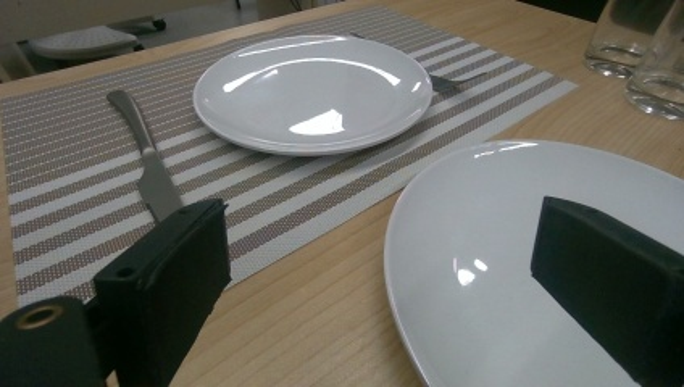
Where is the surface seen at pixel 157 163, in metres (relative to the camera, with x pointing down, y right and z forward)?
(-0.021, -0.130, 0.244)

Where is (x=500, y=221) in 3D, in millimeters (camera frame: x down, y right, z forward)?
(17, 95, 210)

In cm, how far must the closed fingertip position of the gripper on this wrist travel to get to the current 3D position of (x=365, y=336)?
7.9

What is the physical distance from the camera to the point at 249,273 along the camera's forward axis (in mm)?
188

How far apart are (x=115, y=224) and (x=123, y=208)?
0.013 m

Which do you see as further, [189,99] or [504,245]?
[189,99]

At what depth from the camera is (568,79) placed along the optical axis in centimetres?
34.3

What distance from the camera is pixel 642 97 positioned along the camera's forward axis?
302 mm

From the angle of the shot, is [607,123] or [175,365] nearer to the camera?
[175,365]

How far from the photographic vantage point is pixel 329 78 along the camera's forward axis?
0.334m

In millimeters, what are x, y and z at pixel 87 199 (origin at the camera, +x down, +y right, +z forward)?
(4, -167, 227)

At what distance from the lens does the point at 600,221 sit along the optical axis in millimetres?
79

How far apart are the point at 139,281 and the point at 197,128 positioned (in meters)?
0.252

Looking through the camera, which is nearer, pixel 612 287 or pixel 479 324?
pixel 612 287

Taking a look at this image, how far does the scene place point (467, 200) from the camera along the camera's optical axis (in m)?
0.214

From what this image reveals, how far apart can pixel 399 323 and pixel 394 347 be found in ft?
0.087

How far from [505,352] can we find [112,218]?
0.758 feet

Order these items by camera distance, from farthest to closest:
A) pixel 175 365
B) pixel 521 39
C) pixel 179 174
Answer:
pixel 521 39
pixel 179 174
pixel 175 365

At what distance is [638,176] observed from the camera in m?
0.212

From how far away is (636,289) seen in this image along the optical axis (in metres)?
0.067

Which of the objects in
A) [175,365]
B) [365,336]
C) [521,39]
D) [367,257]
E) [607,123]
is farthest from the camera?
[521,39]

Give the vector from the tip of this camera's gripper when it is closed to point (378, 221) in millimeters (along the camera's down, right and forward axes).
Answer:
(10, 12, 100)

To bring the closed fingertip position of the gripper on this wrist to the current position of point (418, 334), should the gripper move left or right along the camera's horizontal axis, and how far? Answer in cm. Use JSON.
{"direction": "right", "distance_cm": 2.2}

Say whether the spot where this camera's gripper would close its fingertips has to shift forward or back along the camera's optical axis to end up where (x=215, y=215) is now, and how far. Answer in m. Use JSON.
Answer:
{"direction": "back", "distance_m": 0.033}

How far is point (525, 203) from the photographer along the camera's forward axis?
0.218 metres

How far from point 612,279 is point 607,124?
282mm

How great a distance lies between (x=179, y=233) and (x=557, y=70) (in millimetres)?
407
